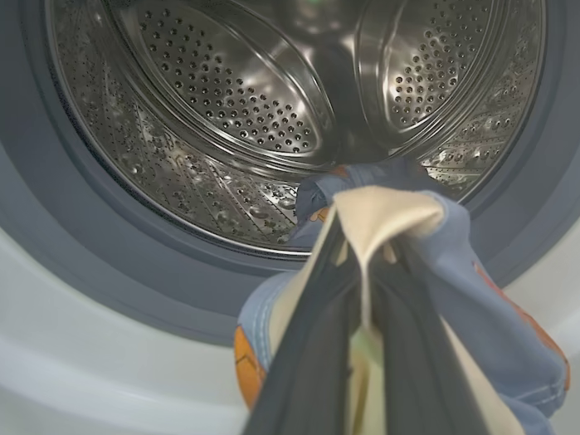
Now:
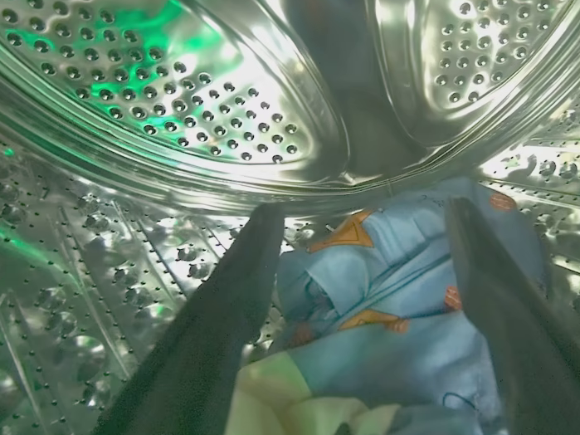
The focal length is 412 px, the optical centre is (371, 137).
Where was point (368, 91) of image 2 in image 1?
[353, 111]
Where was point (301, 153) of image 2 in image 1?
[310, 147]
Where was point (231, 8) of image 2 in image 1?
[287, 62]
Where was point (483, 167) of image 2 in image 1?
[417, 158]
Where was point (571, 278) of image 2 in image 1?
hidden
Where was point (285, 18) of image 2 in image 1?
[314, 69]
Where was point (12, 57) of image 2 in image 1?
[161, 76]
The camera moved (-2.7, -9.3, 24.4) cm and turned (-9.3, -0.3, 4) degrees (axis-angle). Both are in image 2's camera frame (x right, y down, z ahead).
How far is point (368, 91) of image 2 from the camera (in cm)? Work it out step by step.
In image 1: (353, 111)
Lens distortion: small
With the camera's turn undone = (353, 111) rotated by (9.3, 0.3, -4) degrees = (351, 44)
Shift in y = 44 - 91 = -47 px
Pixels from centre = 44 - 137 = -93 px
Depth = (focal length × move down - pixels from centre × move ahead) / shift = (412 × (-9.3) - (-93) × 24.4) / (-47) = (-3831.6 - (-2269.2)) / (-47) = -1562.4 / (-47) = 33.2 cm
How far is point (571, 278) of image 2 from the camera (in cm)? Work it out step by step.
In image 1: hidden, so can't triangulate
Depth ≈ 26.4 cm
